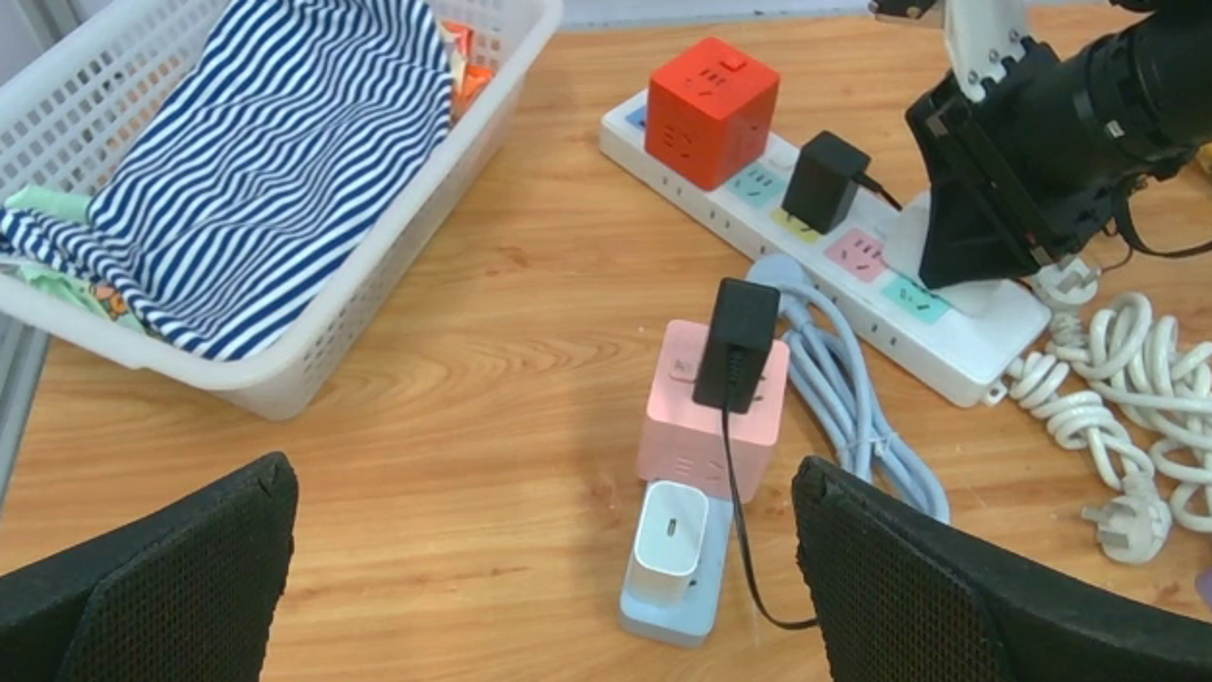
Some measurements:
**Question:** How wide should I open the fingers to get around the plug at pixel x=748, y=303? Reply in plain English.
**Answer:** 1.0 in wide.

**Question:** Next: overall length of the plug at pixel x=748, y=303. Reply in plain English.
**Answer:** Looks like 2.1 in.

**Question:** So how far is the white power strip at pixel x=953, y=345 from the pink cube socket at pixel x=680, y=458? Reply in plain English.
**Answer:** Approximately 7.3 in.

